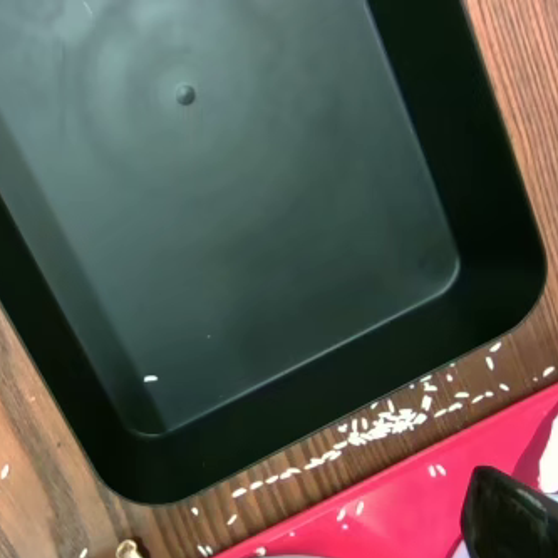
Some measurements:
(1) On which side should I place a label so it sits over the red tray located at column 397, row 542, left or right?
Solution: right
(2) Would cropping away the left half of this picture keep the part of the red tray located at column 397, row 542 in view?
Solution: yes
